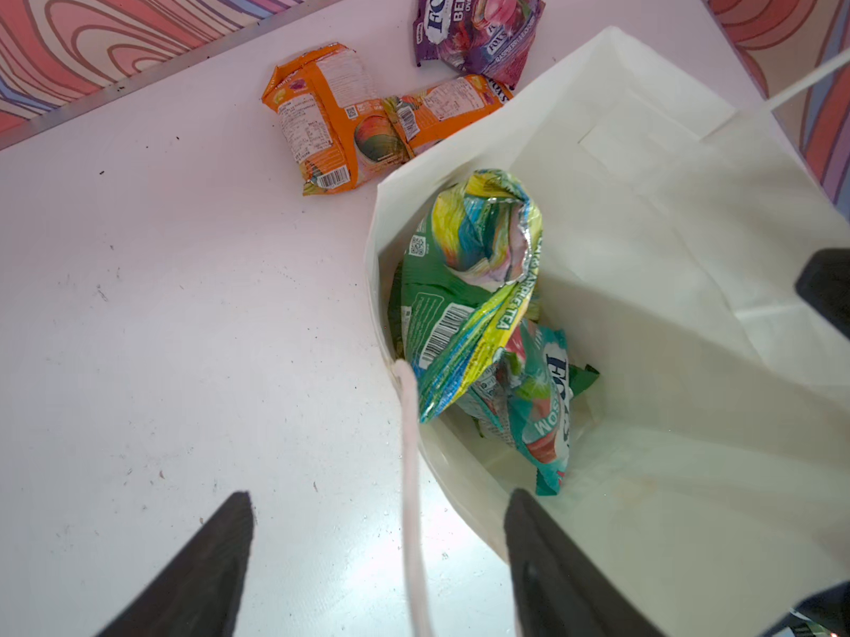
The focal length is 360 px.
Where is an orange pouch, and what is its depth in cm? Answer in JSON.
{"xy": [342, 138], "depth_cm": 38.2}
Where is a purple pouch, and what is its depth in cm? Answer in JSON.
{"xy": [477, 34], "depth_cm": 40.0}
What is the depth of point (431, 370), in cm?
16.2
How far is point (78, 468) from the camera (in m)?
0.381
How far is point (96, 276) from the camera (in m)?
0.407
